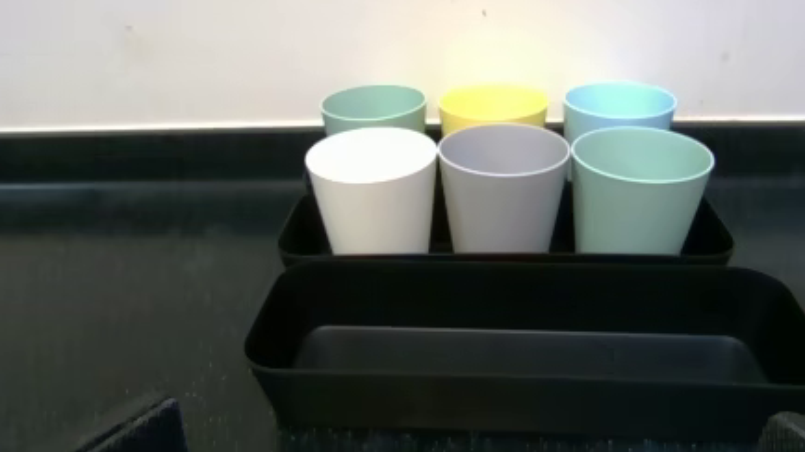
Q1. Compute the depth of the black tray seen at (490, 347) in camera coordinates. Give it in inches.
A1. Close to 13.2 inches.

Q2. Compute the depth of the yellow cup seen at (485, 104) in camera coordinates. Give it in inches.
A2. Close to 16.4 inches.

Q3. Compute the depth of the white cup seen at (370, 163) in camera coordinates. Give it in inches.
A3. Close to 14.3 inches.

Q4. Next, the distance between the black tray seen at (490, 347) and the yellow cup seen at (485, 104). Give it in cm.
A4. About 17.7 centimetres apart.

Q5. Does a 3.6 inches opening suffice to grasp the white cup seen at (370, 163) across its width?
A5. Yes.

